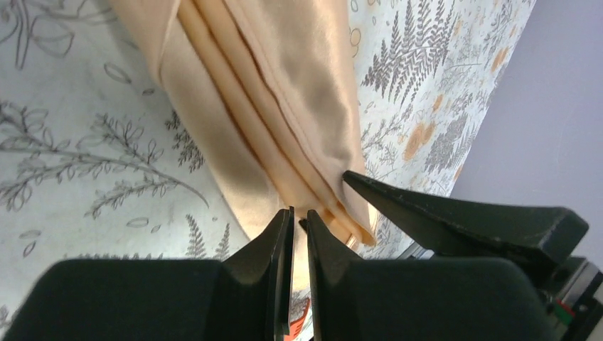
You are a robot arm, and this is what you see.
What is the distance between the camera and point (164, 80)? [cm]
10.7 centimetres.
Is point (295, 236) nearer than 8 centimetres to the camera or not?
Nope.
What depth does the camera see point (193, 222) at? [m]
0.147 metres.
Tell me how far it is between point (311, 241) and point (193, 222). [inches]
2.7 inches.
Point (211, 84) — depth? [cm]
11.9 centimetres.
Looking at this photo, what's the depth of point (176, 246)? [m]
0.145 metres.
